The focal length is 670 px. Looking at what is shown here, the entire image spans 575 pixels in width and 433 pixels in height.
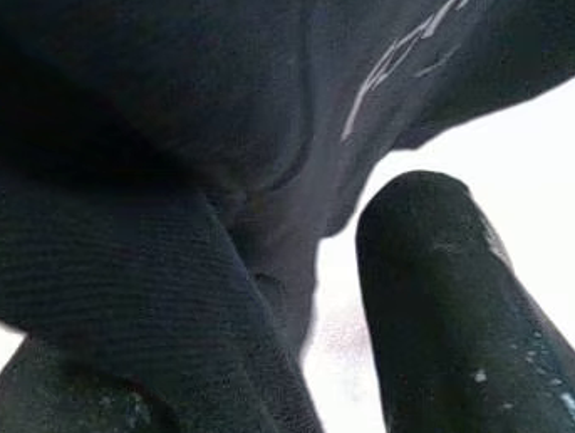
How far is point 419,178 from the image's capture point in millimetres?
91

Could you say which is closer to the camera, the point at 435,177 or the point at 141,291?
the point at 141,291

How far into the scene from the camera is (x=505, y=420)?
61mm

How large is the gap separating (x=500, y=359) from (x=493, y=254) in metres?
0.018

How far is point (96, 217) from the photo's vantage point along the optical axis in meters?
0.059

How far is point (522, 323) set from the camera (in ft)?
0.222

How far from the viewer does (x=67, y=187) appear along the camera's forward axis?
59mm

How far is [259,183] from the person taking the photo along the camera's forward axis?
3.25 inches

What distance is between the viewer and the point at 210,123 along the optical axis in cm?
6.6

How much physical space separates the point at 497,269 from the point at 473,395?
1.7 centimetres

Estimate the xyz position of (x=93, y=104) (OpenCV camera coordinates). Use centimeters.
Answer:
(-1.7, -1.0, 5.8)

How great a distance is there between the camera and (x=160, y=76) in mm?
59

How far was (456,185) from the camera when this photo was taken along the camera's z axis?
9.3 centimetres

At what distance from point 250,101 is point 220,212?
0.017m

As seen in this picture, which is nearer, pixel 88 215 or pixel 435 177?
pixel 88 215

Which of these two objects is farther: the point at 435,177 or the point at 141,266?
the point at 435,177

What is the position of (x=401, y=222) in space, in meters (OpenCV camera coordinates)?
(0.014, 0.001, 0.086)

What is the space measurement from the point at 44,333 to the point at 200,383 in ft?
0.054

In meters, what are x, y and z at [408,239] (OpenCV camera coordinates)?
(0.014, 0.003, 0.084)
